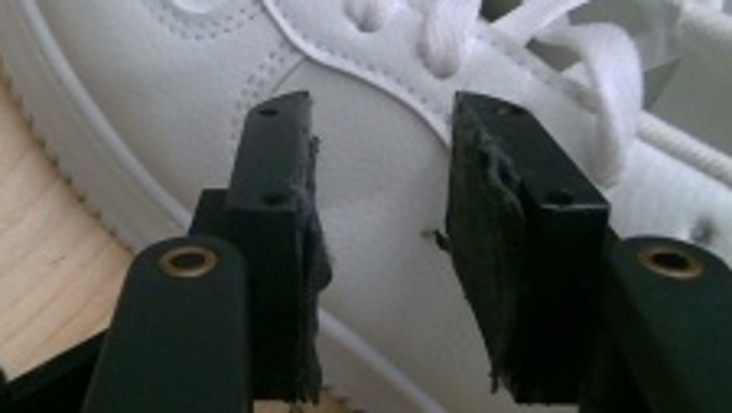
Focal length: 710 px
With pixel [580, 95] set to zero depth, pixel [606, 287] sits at -1.0 in.
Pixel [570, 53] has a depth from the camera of 4.1 in.
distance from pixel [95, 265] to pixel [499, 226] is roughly 4.3 in
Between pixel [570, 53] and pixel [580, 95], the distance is 0.3 in.
